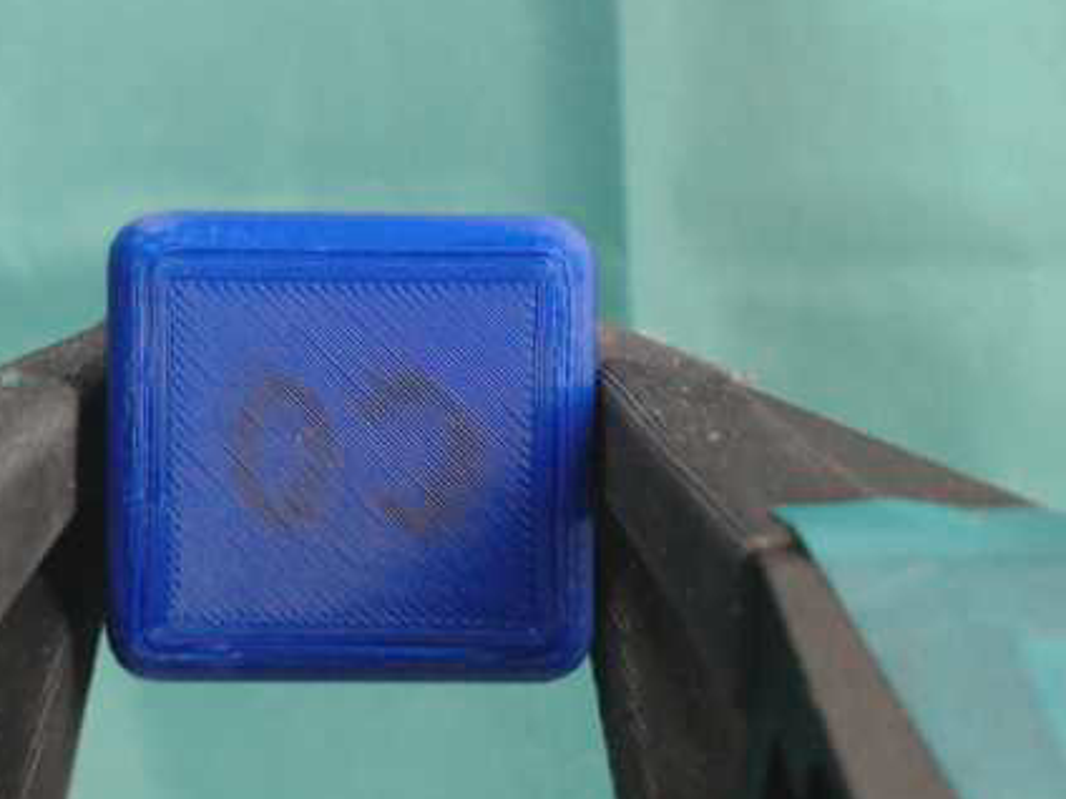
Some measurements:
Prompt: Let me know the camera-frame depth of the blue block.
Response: 14 cm

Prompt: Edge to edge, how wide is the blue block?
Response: 4 cm

